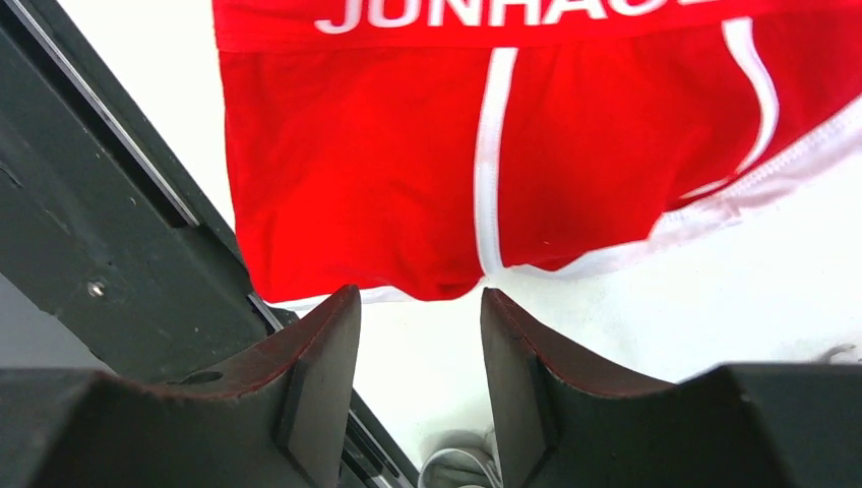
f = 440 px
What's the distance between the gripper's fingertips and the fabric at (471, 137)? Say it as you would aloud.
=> Three inches.
